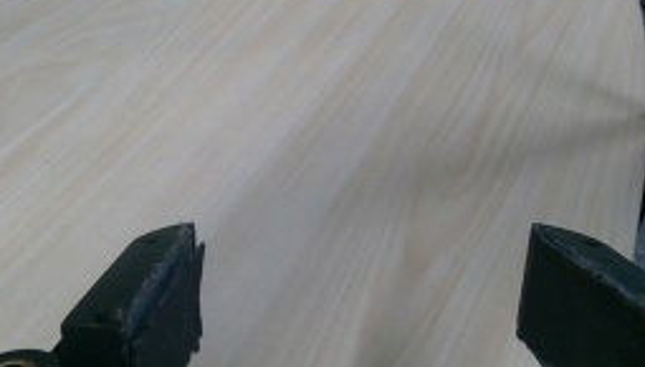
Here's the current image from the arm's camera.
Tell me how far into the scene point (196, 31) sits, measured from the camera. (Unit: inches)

10.7 inches

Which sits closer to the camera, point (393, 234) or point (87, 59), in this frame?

point (393, 234)

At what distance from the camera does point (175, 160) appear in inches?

8.4 inches

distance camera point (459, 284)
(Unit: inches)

7.2 inches

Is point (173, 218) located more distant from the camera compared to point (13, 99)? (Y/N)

N

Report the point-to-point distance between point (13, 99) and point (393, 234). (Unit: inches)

6.6 inches

